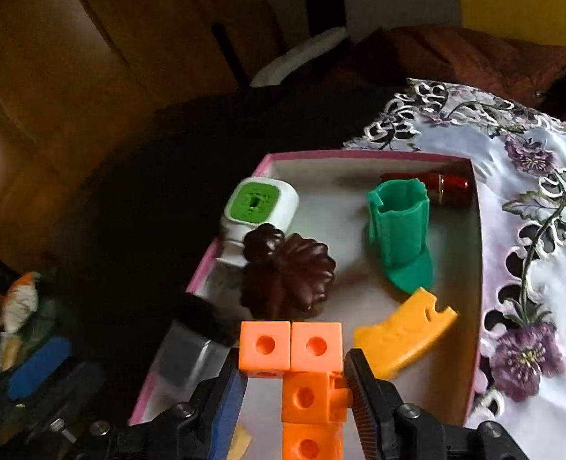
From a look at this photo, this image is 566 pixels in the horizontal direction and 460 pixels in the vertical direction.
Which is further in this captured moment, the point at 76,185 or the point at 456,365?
the point at 76,185

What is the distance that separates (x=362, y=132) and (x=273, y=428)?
296 mm

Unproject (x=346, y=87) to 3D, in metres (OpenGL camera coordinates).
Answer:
(0.092, 0.219, -0.393)

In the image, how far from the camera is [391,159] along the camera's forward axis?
22.3 cm

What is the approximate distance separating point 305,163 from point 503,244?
182 mm

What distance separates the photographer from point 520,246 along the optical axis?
0.530 ft

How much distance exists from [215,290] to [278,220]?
0.074 metres

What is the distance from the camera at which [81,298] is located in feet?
1.023

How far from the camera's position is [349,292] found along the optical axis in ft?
0.610

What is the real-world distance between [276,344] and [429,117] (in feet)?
1.003

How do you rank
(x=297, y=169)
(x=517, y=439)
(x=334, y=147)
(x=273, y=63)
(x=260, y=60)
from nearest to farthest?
1. (x=517, y=439)
2. (x=297, y=169)
3. (x=334, y=147)
4. (x=273, y=63)
5. (x=260, y=60)

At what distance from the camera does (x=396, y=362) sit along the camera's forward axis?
124mm

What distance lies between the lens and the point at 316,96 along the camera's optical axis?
40.1 cm

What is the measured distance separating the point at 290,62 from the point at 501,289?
698 mm

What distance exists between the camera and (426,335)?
12.8 cm

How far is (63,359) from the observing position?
13.3 centimetres

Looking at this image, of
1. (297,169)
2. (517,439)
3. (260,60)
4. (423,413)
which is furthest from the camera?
(260,60)

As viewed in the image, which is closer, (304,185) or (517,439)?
(517,439)

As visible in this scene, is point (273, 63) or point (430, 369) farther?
point (273, 63)

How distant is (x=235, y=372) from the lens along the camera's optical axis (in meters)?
0.093

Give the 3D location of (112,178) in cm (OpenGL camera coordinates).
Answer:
(-36.1, 12.4, -53.3)

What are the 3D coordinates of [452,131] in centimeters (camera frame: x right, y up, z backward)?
(17.8, 11.4, -26.1)

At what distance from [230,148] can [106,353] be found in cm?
29.3
